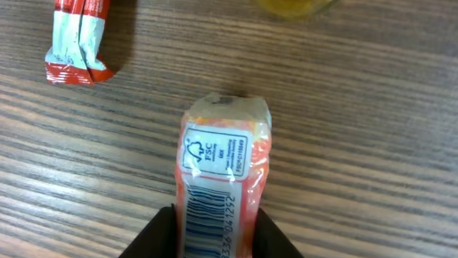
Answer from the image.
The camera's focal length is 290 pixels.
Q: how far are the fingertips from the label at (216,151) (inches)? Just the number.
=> 1.3
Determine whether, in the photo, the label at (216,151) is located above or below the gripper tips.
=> above
